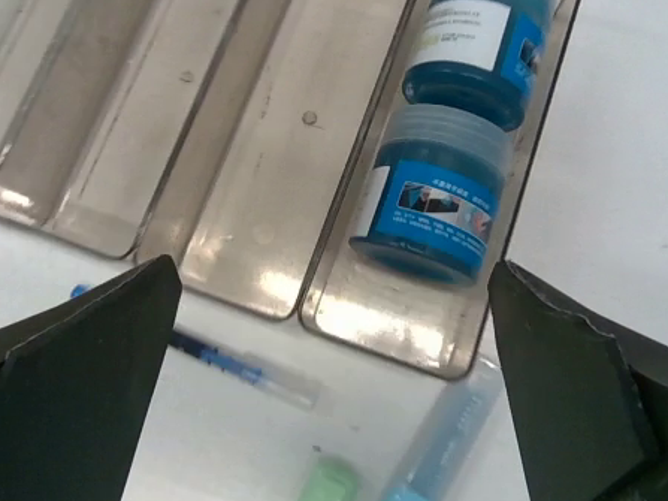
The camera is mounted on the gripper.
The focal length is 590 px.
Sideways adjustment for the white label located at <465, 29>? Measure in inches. 2.2 right
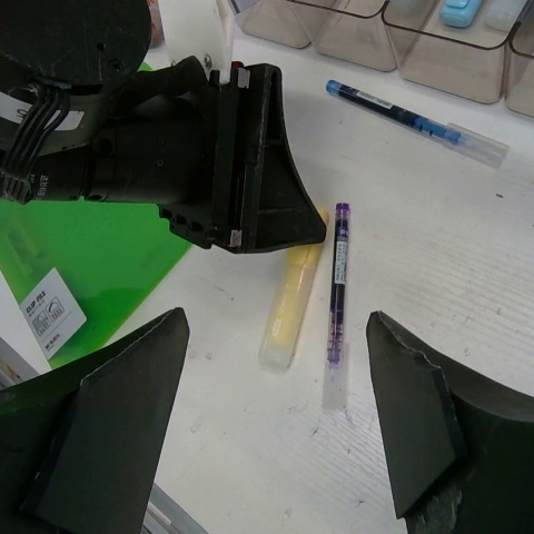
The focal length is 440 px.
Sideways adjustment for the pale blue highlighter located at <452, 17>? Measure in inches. 4.4 right
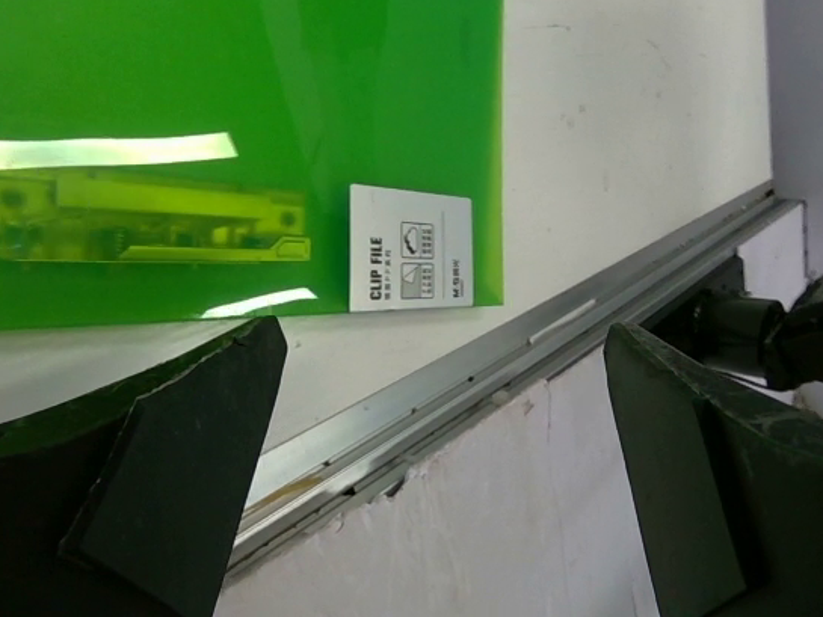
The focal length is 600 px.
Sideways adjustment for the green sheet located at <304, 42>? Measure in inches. 2.3 left
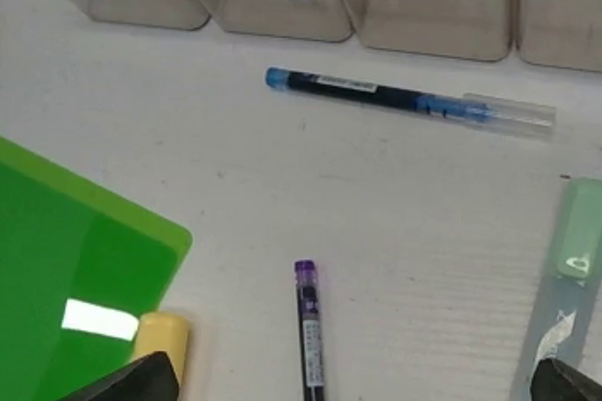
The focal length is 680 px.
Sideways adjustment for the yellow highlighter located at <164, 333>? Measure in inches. 3.7 left
